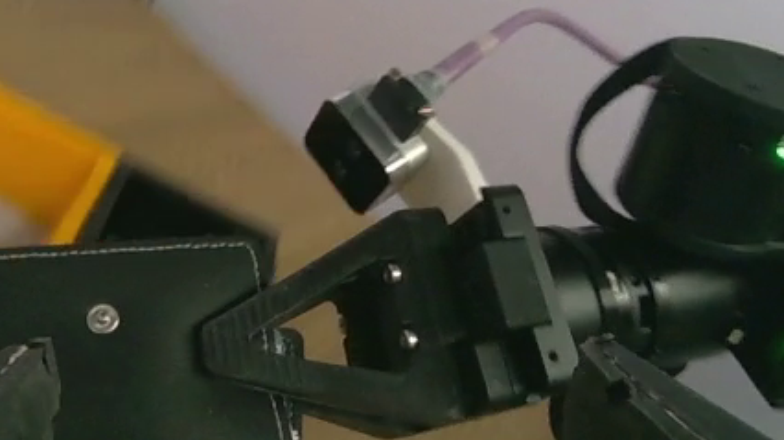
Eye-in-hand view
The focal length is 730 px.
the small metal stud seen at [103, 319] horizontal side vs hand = Left
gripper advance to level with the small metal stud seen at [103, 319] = 9.8 cm
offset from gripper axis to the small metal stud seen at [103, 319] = Left by 6.0 cm and down by 7.2 cm
